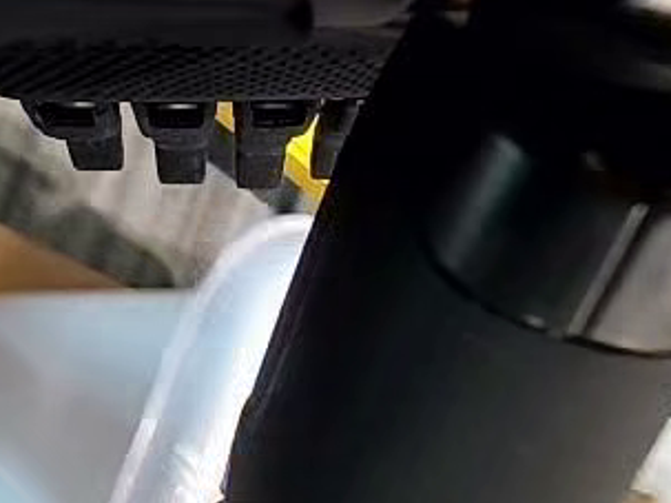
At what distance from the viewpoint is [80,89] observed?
0.307ft

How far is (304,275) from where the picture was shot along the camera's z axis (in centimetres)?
7.0

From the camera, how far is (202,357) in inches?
9.07

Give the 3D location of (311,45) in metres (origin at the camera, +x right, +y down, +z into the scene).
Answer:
(-0.003, -0.023, 0.075)

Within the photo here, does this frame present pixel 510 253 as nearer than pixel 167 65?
Yes

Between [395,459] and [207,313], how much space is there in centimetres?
17.6

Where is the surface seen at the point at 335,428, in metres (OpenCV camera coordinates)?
(0.000, 0.018, 0.069)

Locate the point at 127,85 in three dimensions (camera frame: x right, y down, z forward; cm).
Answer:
(-3.0, -2.4, 9.2)

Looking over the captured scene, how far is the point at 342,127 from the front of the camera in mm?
145

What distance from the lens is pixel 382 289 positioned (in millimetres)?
61

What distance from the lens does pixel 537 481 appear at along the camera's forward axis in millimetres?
67

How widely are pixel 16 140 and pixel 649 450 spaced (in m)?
0.640

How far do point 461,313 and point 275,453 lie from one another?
0.030 meters

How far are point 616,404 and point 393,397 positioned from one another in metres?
0.019

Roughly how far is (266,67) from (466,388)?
4.8cm

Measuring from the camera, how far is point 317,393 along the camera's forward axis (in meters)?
0.069

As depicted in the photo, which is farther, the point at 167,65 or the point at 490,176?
the point at 167,65

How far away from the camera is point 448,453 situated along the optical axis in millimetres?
65

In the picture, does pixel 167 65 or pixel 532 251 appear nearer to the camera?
pixel 532 251

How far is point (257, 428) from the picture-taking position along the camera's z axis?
0.256ft
